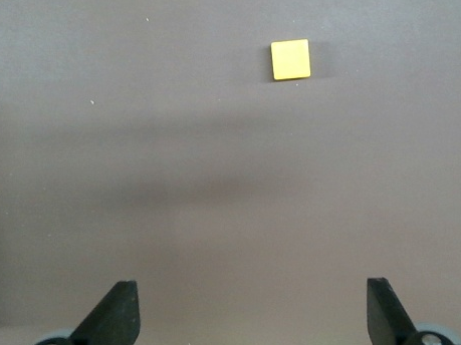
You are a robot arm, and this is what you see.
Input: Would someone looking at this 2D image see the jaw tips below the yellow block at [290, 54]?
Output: yes
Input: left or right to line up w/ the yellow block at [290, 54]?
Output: right
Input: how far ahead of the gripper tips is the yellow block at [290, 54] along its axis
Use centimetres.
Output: 38.3
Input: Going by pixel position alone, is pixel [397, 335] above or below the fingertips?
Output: below
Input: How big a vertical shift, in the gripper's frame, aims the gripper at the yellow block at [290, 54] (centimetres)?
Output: up 13.8
